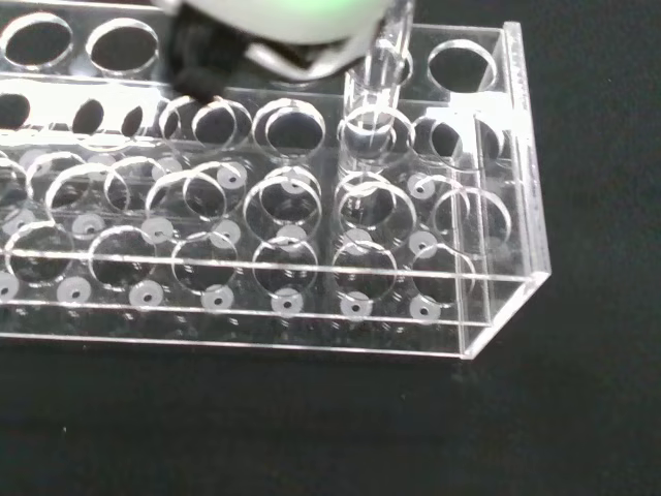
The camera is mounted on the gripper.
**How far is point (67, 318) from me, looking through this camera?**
0.213 metres

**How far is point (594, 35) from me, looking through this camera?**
0.286 metres

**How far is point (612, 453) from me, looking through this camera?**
0.206 metres

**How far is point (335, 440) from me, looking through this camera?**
0.203 metres

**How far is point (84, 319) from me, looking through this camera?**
0.214 metres

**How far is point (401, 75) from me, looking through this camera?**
0.184 metres

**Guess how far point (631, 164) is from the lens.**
0.257 metres

